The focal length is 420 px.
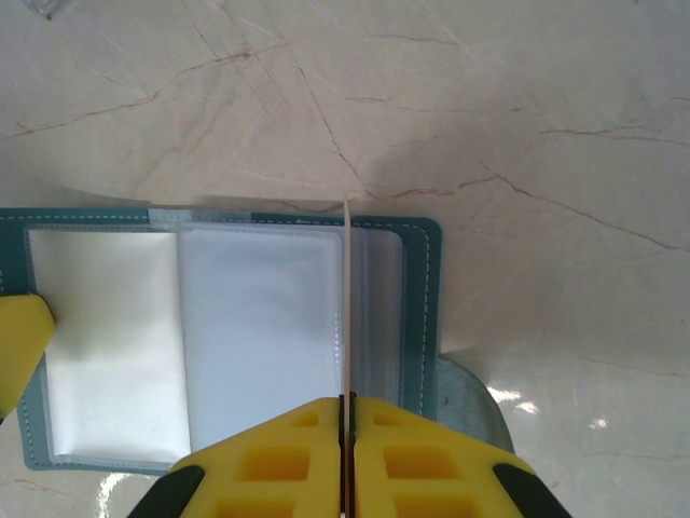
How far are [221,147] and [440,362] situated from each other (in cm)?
9.6

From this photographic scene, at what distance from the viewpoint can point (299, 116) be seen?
12.7 centimetres

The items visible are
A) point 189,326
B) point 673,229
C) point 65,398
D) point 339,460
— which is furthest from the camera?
point 65,398

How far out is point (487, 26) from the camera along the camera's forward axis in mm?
107

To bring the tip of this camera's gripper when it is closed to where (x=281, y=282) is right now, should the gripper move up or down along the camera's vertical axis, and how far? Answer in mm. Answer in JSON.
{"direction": "up", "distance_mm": 28}

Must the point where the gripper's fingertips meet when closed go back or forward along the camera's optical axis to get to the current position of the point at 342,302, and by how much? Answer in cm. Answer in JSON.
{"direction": "forward", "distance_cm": 3.9}

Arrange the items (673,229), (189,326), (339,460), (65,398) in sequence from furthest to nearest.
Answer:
(65,398), (189,326), (673,229), (339,460)

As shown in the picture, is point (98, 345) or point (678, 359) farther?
point (98, 345)

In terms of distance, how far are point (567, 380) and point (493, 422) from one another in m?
0.024

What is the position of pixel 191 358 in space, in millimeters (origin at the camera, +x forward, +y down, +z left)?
(151, 35, 53)

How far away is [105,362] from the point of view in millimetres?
163

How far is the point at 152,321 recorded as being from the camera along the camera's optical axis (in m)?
0.153

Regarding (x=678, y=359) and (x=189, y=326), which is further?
(x=189, y=326)

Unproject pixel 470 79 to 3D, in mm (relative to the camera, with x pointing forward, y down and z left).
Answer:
(111, -48, -34)

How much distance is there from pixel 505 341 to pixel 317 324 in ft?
0.184

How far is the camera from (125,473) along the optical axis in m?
0.178

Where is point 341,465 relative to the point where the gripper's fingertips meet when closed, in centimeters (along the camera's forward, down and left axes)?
(-2.3, -0.1, 0.1)

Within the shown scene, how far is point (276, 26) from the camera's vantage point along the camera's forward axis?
124 millimetres

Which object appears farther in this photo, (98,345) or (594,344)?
(98,345)

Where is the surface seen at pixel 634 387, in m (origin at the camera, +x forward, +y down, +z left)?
(0.112, 0.034, -0.079)

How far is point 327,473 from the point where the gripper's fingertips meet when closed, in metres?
0.033

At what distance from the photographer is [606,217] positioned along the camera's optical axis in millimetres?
107

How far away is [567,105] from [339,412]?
9.2cm

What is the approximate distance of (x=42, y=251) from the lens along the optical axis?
15.8 centimetres

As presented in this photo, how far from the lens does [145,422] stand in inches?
6.49

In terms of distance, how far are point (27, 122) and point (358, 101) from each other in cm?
13.0

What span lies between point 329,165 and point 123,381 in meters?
0.116
